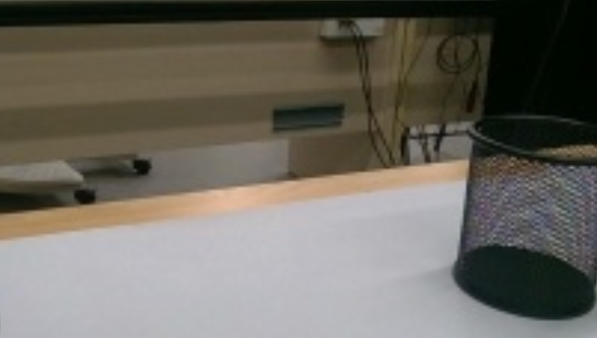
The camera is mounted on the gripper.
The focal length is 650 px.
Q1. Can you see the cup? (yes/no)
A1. Yes.

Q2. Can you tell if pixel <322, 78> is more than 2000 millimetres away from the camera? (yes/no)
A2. No.

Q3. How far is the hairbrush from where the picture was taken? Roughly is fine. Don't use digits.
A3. Not in the image.

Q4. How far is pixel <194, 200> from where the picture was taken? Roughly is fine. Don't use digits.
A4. Five hundred fifty-six millimetres.

